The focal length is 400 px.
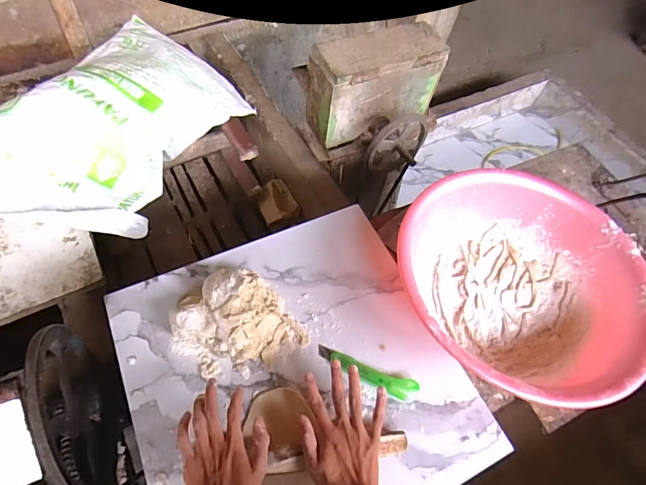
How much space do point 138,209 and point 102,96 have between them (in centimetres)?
27.3

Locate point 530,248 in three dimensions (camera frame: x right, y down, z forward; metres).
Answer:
(0.410, 0.012, 0.789)

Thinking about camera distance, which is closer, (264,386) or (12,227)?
(264,386)

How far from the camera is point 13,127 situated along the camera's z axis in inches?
34.47

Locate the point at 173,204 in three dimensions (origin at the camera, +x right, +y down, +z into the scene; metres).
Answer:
(-0.457, -0.115, 1.215)

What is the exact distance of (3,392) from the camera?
491mm

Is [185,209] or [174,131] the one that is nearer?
[174,131]

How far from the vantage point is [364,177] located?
1.180 m

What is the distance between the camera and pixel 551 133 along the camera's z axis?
217.8 centimetres

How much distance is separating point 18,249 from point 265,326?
66.4cm

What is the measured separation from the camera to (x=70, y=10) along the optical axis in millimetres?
1194

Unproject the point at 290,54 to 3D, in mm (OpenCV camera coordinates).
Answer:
(-137, -780, 1655)

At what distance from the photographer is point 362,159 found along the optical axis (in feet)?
3.727

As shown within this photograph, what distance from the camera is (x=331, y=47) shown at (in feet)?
3.131

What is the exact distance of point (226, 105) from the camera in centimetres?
110.1

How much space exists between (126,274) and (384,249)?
0.729m

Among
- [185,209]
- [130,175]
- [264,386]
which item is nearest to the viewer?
[264,386]

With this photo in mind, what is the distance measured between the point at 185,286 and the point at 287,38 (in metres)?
1.284

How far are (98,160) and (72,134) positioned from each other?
74 mm

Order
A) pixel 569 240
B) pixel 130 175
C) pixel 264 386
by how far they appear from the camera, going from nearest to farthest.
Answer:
pixel 264 386, pixel 569 240, pixel 130 175

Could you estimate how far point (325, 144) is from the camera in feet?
3.533

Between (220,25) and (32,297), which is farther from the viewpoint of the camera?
(220,25)

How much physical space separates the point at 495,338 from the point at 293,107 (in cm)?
150.0
